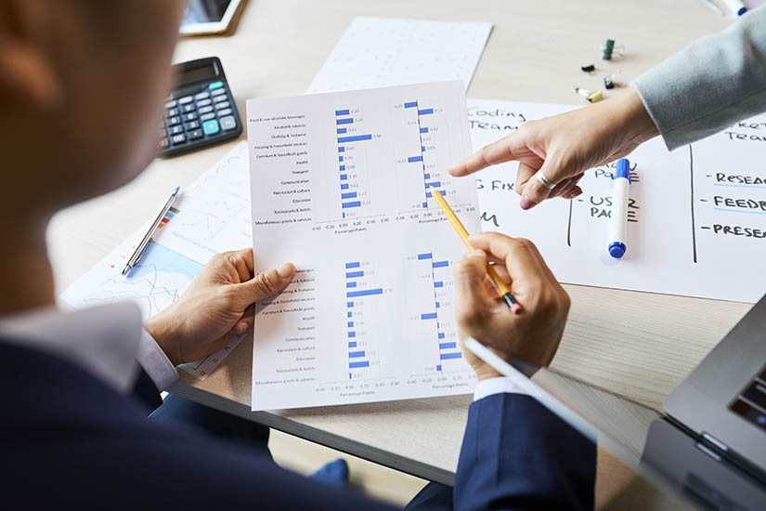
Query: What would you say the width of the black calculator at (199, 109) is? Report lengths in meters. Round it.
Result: 0.10
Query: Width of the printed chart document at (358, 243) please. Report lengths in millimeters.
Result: 204
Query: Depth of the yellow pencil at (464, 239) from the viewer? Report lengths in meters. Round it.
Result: 0.69
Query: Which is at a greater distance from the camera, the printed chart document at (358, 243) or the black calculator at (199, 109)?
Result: black calculator
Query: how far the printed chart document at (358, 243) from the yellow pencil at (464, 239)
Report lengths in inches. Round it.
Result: 4
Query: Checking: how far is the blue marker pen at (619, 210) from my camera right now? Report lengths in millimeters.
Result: 740
